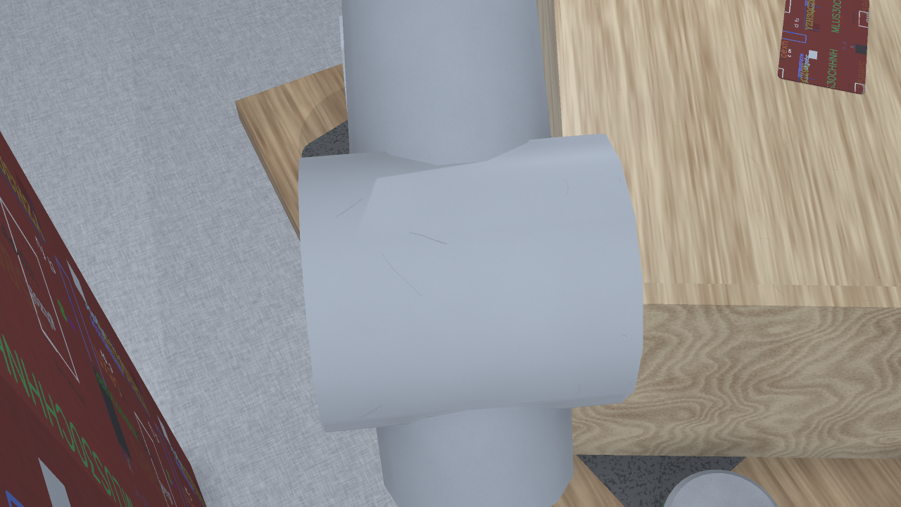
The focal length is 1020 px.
distance from camera to the spot at pixel x=647, y=322 (cm): 57.2
camera depth of the spot at pixel x=720, y=492 (cm): 69.9
the spot at pixel x=818, y=90 → the spot at pixel x=152, y=283 length (cm): 125.9
range to the spot at pixel x=152, y=283 (cm): 166.2
